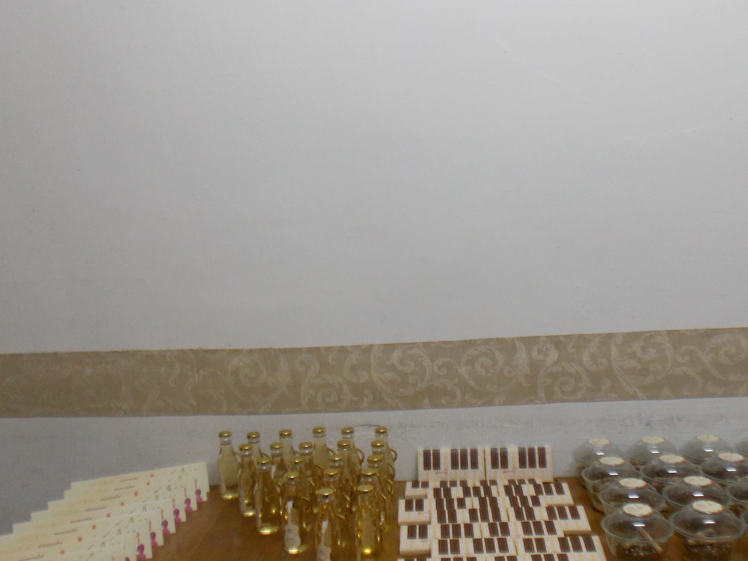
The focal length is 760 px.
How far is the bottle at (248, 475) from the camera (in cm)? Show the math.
Edges: (247, 443), (247, 516)
Physical size ~ 15.9 cm
Size in the image = 516 - 443 = 73 px
Depth = focal length * physical size / size in the image = 760 * 15.9 / 73 = 165.5 cm
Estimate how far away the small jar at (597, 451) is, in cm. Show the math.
Edges: (576, 464), (620, 449)
Physical size ~ 10.6 cm
Size in the image = sqrt((620 - 576)**2 + (464 - 449)**2) = 46 px
Depth = focal length * physical size / size in the image = 760 * 10.6 / 46 = 175.1 cm
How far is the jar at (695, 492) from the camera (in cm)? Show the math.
Edges: (663, 494), (725, 490)
Physical size ~ 12.0 cm
Size in the image = sqrt((725 - 663)**2 + (494 - 490)**2) = 62 px
Depth = focal length * physical size / size in the image = 760 * 12.0 / 62 = 147.1 cm
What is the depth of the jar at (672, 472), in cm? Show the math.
Edges: (646, 480), (686, 459)
Physical size ~ 9.4 cm
Size in the image = sqrt((686 - 646)**2 + (480 - 459)**2) = 45 px
Depth = focal length * physical size / size in the image = 760 * 9.4 / 45 = 158.8 cm
